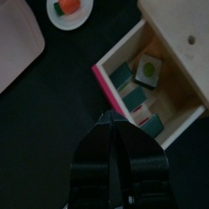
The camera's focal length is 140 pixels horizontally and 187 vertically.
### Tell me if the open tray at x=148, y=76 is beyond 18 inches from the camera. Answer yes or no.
no

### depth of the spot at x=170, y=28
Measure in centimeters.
roughly 16.7 centimeters

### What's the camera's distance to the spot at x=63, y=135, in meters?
roughly 0.259 meters

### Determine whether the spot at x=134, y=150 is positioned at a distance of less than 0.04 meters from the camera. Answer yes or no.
no

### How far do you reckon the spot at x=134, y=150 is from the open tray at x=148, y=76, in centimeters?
roughly 17.0 centimeters

